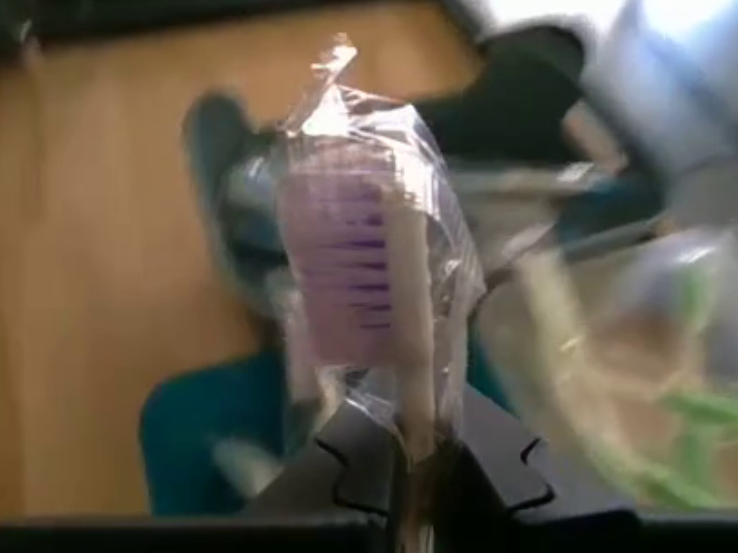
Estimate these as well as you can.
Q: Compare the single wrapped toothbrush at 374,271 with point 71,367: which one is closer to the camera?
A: The single wrapped toothbrush at 374,271.
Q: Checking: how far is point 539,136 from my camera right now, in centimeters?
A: Roughly 33.2 centimeters.
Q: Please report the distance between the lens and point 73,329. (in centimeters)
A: Roughly 29.1 centimeters.
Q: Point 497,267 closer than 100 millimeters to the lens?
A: No.
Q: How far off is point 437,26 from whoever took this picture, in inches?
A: Roughly 18.4 inches.
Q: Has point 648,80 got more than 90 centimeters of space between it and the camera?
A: Yes.
